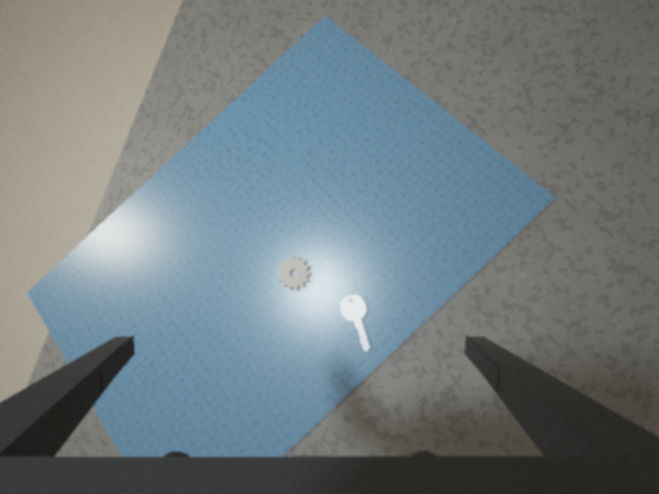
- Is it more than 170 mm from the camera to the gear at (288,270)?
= Yes.
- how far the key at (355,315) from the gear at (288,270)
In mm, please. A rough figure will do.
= 74
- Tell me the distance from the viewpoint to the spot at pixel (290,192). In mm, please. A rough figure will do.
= 376
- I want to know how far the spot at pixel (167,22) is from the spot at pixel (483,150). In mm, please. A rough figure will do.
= 1754
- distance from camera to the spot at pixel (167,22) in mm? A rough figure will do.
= 1568
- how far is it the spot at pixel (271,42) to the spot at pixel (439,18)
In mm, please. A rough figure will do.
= 184
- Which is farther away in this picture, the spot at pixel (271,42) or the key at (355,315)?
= spot at pixel (271,42)
